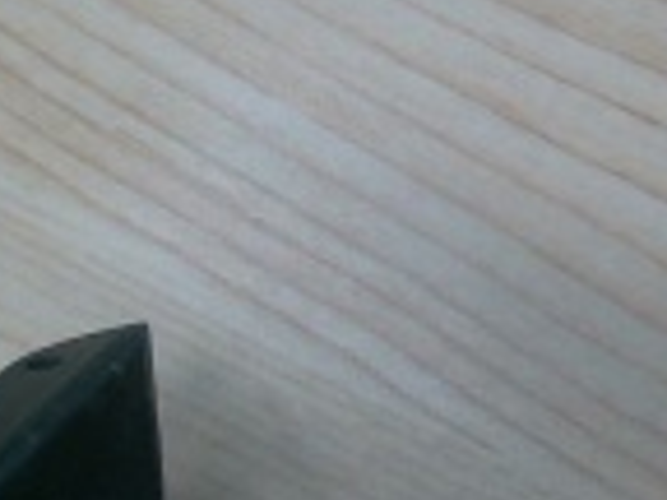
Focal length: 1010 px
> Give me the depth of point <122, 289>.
119 mm
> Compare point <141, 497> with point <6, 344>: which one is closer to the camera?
Point <141, 497>
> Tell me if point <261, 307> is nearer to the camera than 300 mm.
Yep
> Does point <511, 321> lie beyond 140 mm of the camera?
Nope
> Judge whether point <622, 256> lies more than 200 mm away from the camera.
Nope
